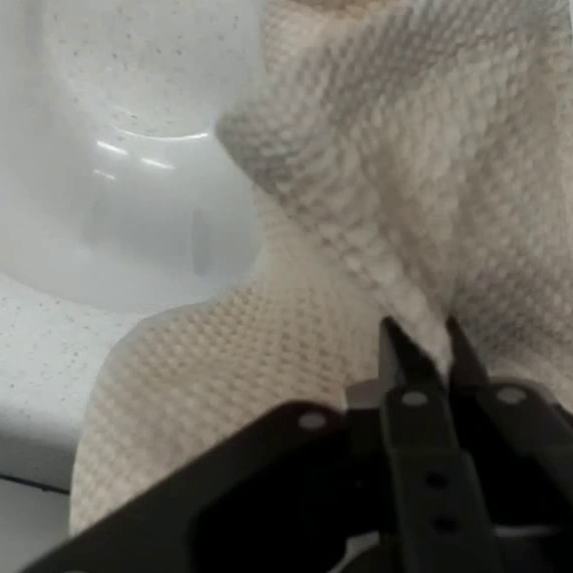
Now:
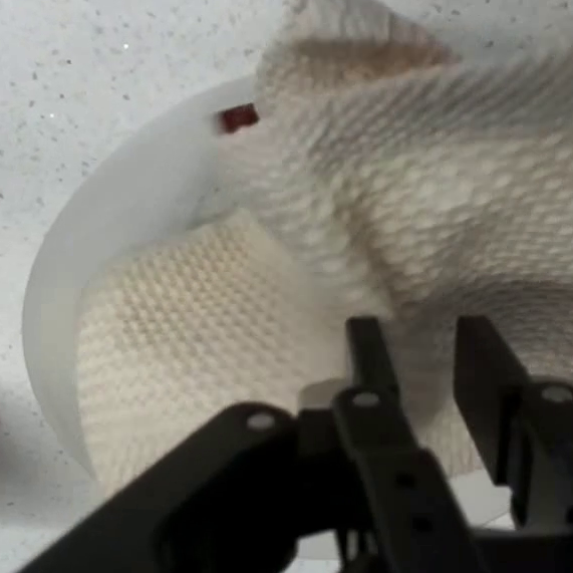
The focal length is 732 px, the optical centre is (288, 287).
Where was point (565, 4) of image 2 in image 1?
out of view
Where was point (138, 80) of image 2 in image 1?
out of view
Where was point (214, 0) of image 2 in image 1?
out of view
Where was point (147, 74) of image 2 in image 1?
out of view
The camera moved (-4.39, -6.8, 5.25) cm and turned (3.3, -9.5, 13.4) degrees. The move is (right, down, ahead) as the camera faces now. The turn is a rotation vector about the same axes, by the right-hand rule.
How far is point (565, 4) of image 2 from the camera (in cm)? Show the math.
In image 1: out of view, so can't triangulate
Depth ≈ 26.0 cm
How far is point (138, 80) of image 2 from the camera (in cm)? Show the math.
In image 1: out of view, so can't triangulate
Depth ≈ 27.7 cm
